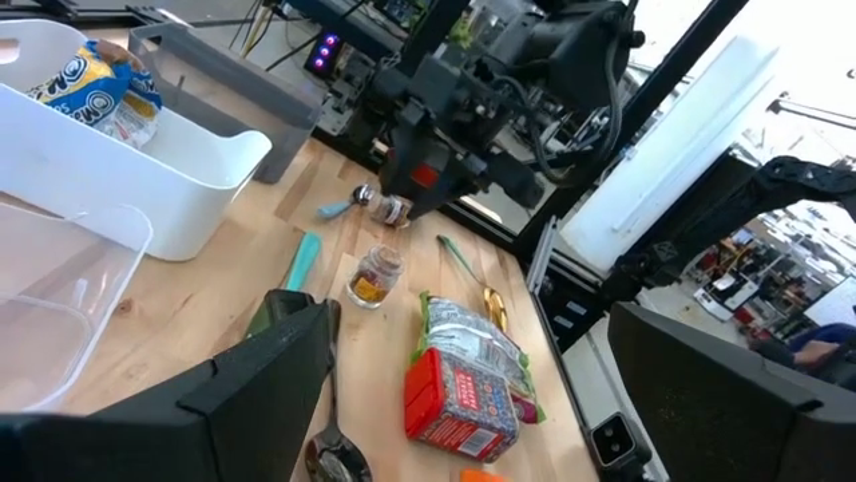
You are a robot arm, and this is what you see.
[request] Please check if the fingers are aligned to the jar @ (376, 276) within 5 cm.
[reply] nope
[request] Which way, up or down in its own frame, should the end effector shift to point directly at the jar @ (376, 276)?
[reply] down
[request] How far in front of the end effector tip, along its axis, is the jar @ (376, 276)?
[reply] 29.1 cm
